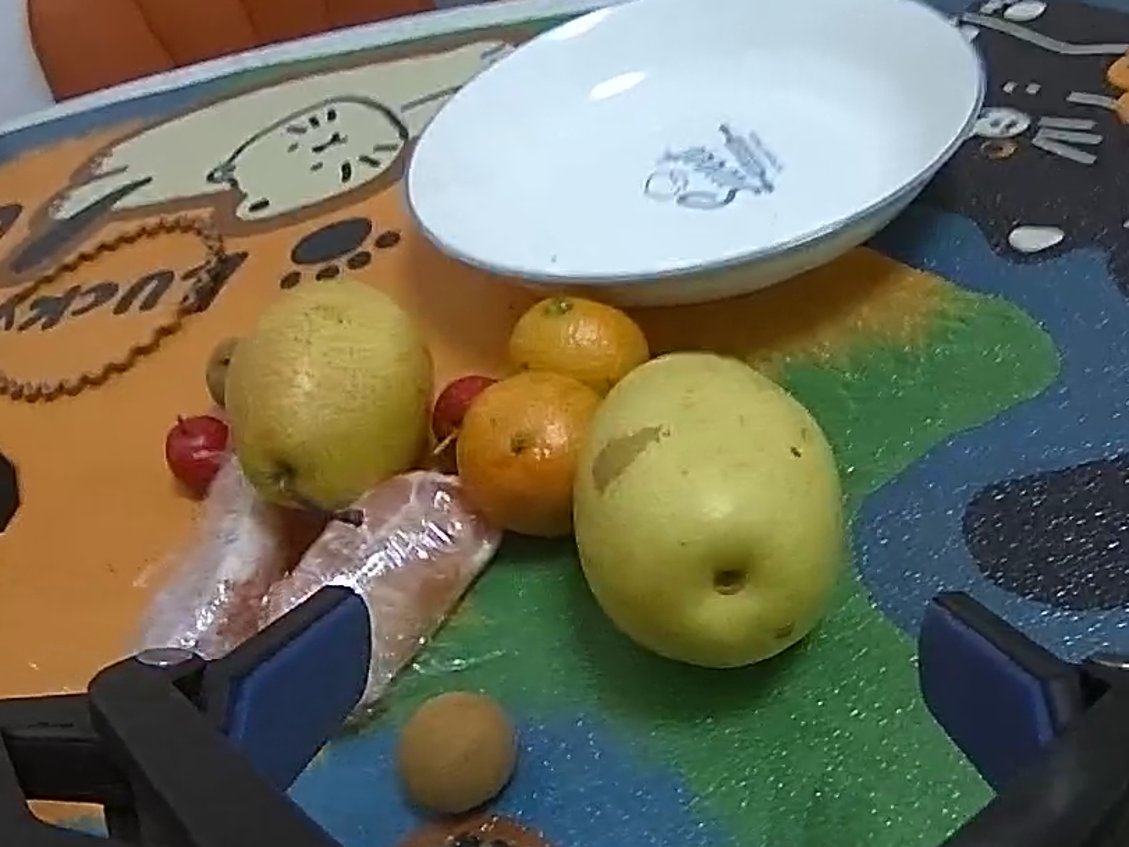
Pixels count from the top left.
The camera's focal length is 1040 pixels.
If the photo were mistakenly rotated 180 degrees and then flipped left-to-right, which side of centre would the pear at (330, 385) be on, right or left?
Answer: left
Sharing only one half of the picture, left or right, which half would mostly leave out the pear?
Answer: right
